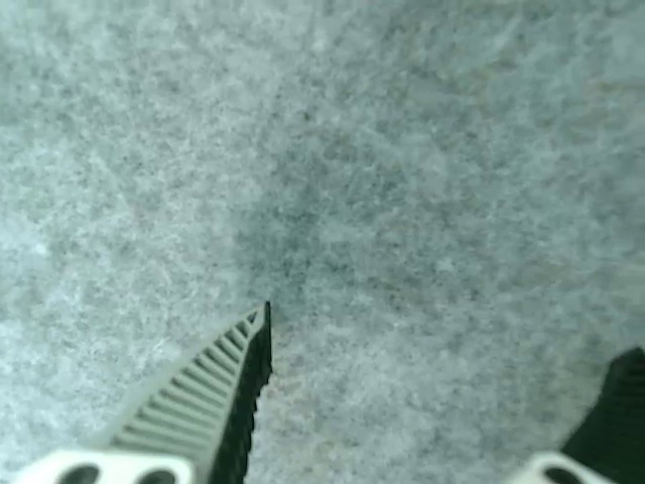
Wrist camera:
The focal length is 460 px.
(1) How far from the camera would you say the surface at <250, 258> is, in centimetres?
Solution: 12.4 cm
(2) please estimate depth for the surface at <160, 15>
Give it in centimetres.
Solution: 10.6 cm
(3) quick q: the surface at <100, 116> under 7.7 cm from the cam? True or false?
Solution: False
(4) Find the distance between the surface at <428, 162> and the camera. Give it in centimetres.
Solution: 11.5 cm
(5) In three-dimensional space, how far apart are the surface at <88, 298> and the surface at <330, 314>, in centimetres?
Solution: 6.8 cm
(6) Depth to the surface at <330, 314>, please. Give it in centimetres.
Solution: 12.8 cm
